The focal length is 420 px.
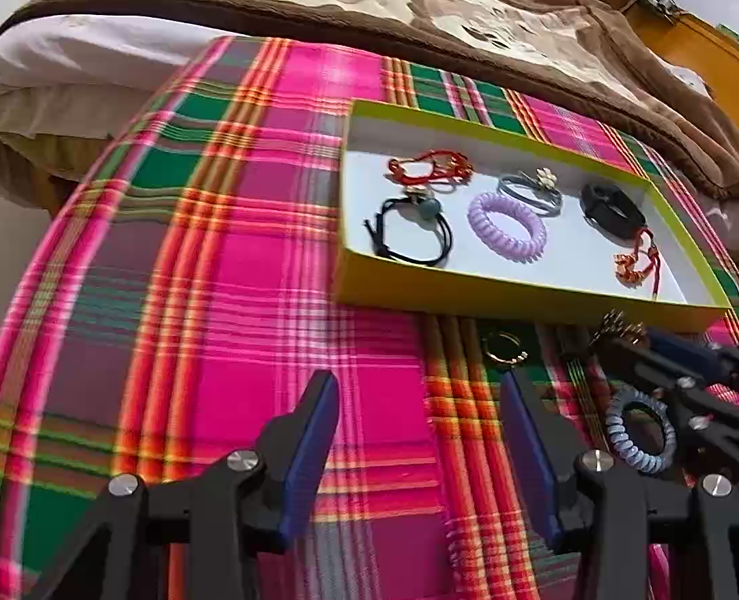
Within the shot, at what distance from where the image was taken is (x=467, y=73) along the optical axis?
521 millimetres

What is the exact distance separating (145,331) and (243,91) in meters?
0.22

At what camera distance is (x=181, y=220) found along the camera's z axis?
7.93 inches

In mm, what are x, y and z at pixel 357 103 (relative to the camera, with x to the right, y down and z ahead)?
(-10, -131, 261)

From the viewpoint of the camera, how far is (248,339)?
0.568 feet

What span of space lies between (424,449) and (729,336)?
0.958 ft

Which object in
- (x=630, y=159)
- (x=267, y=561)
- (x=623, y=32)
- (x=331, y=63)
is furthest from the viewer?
(x=623, y=32)

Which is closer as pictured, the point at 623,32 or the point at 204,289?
the point at 204,289

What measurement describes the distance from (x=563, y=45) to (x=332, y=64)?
1.15 m

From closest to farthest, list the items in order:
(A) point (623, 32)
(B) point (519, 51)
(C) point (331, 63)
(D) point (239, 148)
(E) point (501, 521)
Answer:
(E) point (501, 521), (D) point (239, 148), (C) point (331, 63), (B) point (519, 51), (A) point (623, 32)

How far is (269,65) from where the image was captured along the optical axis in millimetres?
333

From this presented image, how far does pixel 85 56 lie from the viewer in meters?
0.39

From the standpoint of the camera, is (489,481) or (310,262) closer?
(489,481)

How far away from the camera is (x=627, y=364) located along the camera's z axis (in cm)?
16.3

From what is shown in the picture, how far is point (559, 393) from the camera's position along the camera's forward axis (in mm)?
191

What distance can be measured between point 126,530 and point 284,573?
0.08m

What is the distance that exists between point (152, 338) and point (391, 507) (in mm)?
117

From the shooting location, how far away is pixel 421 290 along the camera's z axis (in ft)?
0.61

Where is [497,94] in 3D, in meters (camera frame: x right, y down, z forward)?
(0.138, -0.227, 0.408)

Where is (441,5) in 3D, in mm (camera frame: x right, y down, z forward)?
(178, -818, 944)

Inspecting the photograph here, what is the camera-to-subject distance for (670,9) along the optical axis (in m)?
1.19

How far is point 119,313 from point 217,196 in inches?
3.50

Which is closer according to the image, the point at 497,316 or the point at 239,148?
the point at 497,316
